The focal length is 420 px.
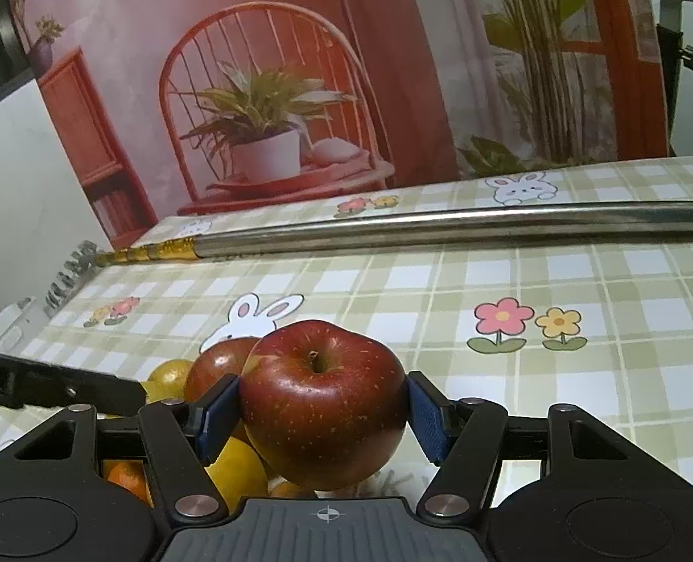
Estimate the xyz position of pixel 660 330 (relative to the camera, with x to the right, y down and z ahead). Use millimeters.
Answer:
(199, 31, 214)

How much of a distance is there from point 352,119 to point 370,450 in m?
0.649

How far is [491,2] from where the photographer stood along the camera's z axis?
1.680ft

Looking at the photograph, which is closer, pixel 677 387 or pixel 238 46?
pixel 677 387

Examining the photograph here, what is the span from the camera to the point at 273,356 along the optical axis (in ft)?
0.433

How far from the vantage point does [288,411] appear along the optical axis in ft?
0.387

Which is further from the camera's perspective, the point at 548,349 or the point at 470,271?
the point at 470,271

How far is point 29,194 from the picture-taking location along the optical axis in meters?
1.150

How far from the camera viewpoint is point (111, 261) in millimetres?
599

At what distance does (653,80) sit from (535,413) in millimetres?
624

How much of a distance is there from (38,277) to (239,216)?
3.814 ft

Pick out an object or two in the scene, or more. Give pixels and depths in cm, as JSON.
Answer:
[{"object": "apple", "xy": [323, 391], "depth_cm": 12.0}]

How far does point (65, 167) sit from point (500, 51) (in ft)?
4.357

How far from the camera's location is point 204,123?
737mm

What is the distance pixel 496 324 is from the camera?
273mm

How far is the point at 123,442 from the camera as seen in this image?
0.268ft

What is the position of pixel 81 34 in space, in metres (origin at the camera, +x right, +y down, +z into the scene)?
(-0.546, -0.521, 0.653)
